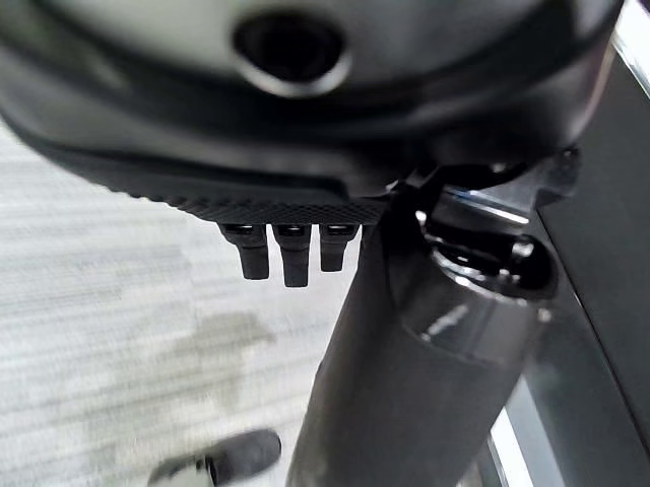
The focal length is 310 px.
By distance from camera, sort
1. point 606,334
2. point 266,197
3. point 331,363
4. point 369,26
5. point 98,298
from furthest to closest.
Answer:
point 606,334, point 98,298, point 331,363, point 266,197, point 369,26

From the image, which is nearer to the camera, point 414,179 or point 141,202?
point 414,179

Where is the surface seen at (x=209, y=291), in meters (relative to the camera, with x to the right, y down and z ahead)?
(-0.253, 0.072, 0.597)

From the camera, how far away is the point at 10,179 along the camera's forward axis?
0.55 meters

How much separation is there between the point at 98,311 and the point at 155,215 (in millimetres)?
201

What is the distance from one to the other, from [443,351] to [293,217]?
5.2 cm

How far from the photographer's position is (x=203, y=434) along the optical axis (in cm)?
52.3

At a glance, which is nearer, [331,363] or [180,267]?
[331,363]

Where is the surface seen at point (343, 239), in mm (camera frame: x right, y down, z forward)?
(2, -6, 130)

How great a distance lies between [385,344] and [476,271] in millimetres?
25

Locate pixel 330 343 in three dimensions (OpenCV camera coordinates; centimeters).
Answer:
(-0.3, 2.7, 9.5)

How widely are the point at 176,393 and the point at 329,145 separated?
608 mm

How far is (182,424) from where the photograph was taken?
517mm

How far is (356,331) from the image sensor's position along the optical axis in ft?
0.25

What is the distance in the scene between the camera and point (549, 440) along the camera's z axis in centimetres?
54.7

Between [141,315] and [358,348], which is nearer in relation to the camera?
[358,348]

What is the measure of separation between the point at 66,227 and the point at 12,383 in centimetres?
26.5

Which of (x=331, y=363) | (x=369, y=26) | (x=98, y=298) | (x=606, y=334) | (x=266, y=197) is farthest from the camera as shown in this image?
(x=606, y=334)

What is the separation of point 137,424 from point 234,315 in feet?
0.73

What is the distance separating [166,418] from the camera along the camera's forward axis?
1.682 feet

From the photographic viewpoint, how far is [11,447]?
0.44 metres

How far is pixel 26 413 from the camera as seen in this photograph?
0.46 metres

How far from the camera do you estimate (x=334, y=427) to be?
87mm
